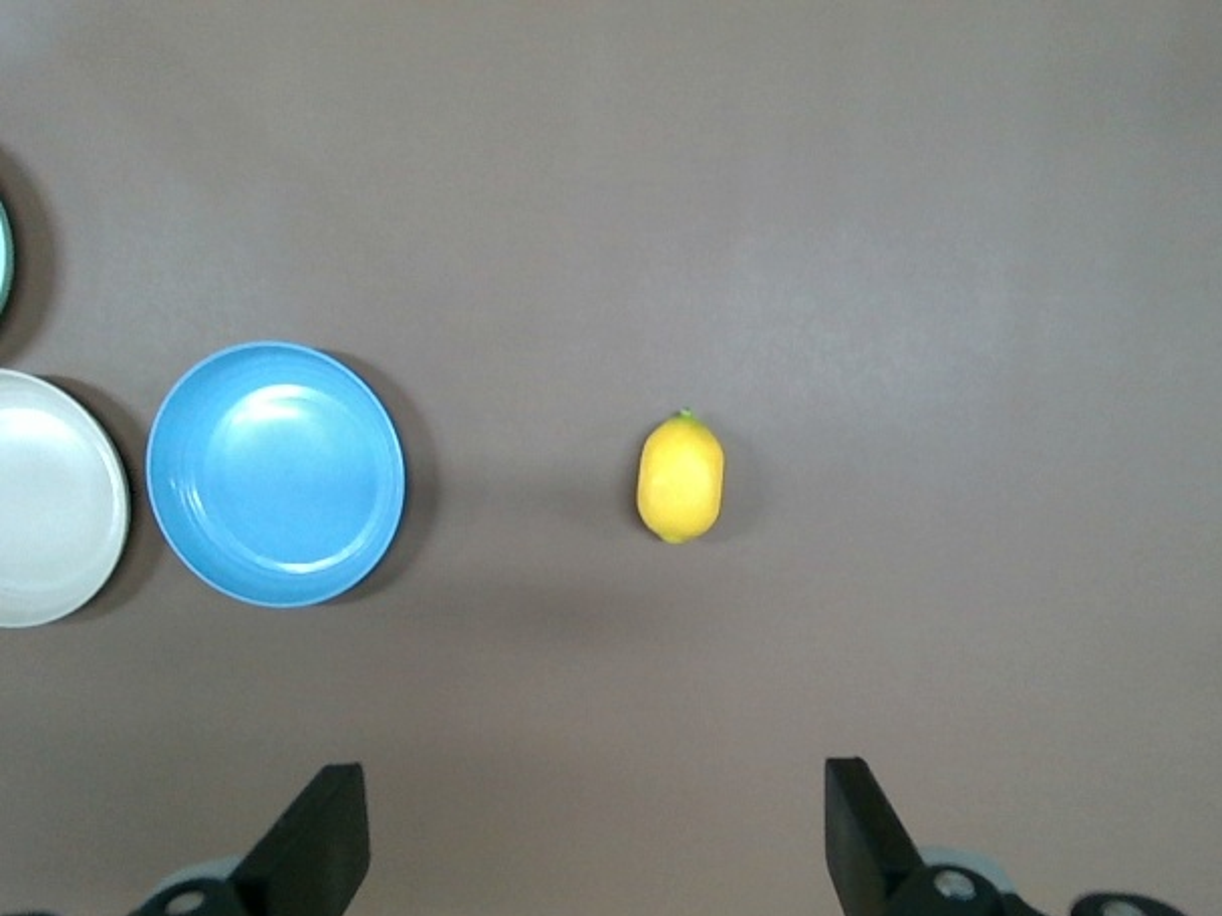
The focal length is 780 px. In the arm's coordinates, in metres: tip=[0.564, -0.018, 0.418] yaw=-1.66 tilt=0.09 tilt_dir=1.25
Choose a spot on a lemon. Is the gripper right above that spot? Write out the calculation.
Lemon: at (681, 458)
Where the gripper would land: (672, 522)
Gap right in the image ≈ 0.006 m
Gap up in the image ≈ 0.044 m
Image right, in the arm's axes = (cos(yaw), sin(yaw)) = (cos(-1.66), sin(-1.66)) = (-0.089, -0.996)
Image up, in the arm's axes = (-sin(yaw), cos(yaw)) = (0.996, -0.089)
Move = gap right × image right + gap up × image up = 0.006 × (-0.089, -0.996) + 0.044 × (0.996, -0.089) = (0.043, -0.010) m
Target = tip + move = (0.564, -0.018) + (0.043, -0.010) = (0.607, -0.028) m
Length of the move = √(0.043² + (-0.010)²) = 0.044 m
Lined up (within 0.02 m)? 0.044 ≥ 0.02, so no
